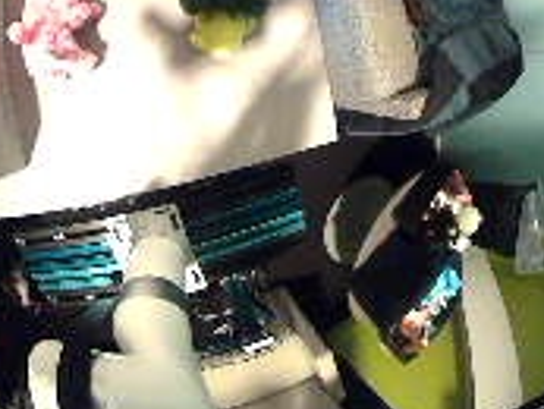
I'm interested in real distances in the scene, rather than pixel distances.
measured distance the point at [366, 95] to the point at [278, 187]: 0.690 m.
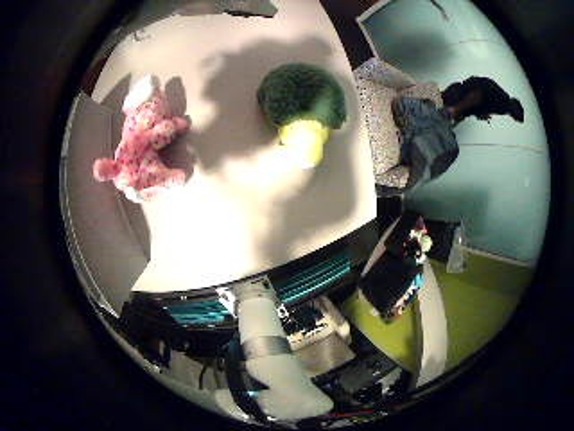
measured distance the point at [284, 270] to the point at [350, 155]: 0.312 m.
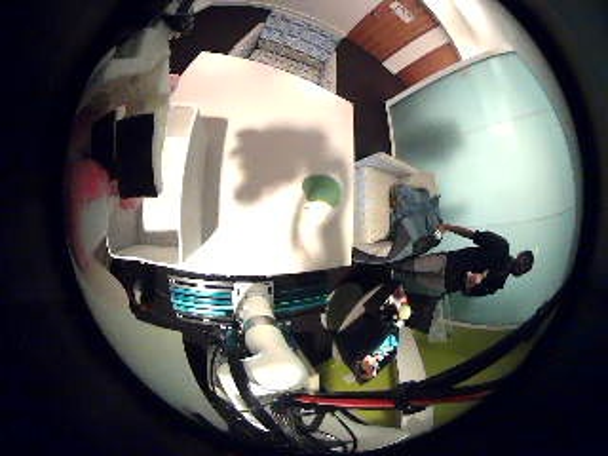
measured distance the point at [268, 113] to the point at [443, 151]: 2.237 m.
